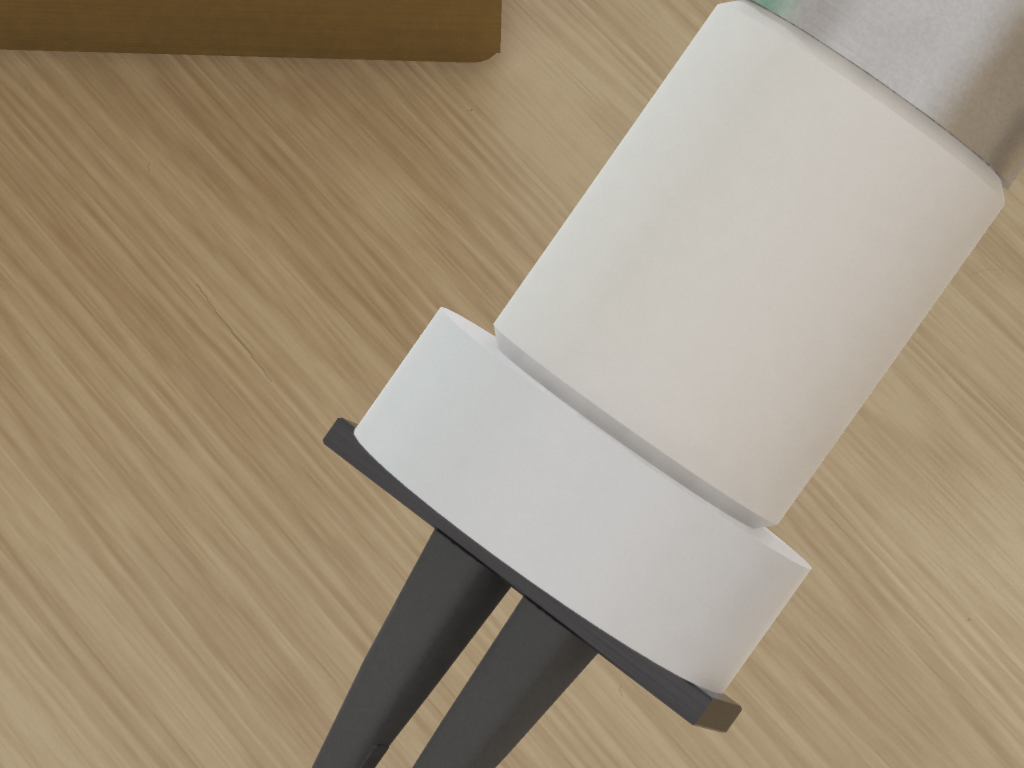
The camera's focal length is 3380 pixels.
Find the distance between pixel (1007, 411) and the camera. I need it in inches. The camera depth at pixel (1007, 411) is 41.6 in.
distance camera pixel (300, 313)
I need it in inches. From where the picture was taken, pixel (300, 313) is about 42.2 in away.
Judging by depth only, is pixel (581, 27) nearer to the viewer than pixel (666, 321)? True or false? False
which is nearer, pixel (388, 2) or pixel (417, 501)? Measured from the camera, the closer of pixel (388, 2) and pixel (417, 501) is pixel (417, 501).
